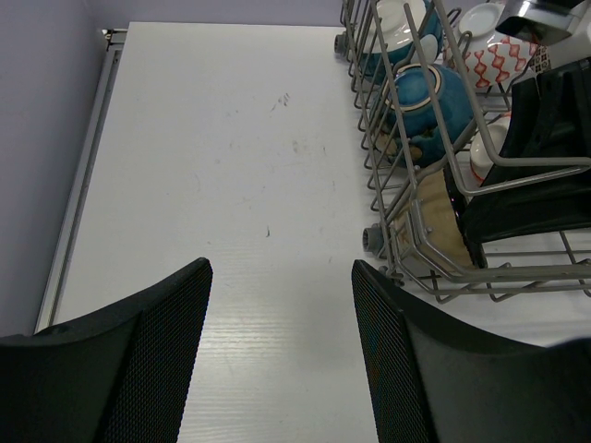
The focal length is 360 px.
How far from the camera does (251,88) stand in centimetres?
53.9

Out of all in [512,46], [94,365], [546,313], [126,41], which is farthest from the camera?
[126,41]

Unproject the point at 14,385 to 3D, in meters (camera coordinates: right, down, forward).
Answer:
(-0.040, 0.023, 0.051)

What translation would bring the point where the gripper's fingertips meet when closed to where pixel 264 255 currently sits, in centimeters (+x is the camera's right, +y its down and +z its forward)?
(-2.8, 1.9, 27.2)

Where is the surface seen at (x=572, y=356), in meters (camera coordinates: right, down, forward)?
(0.028, 0.014, 0.037)

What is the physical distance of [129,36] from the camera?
578 millimetres

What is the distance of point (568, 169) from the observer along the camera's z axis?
213mm

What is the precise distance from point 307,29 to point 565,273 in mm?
529

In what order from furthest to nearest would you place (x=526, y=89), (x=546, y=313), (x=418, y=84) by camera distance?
(x=546, y=313), (x=418, y=84), (x=526, y=89)

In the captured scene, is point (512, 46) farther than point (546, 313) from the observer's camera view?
Yes

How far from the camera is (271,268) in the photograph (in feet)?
1.36

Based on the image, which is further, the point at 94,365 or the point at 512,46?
the point at 512,46

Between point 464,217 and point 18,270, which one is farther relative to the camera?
point 18,270

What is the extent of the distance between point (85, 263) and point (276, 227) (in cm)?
22.1

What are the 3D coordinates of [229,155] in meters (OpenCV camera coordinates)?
(-0.086, -0.091, 0.482)

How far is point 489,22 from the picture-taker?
44.2cm

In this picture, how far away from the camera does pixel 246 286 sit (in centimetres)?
40.3

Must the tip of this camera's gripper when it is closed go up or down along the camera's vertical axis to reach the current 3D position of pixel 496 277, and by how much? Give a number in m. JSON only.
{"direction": "down", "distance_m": 0.021}

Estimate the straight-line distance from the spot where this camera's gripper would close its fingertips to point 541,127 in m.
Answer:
0.20

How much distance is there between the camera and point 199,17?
59.2 centimetres

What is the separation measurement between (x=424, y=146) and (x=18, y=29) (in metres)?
0.47

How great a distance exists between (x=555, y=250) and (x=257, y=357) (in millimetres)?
370

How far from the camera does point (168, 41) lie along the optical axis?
1.892ft

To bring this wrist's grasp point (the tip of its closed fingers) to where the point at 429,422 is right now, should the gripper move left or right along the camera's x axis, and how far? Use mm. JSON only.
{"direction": "right", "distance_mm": 32}

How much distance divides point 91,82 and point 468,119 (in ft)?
1.76

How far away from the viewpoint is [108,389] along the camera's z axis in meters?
0.07

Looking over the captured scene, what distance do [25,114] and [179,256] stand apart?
0.773ft
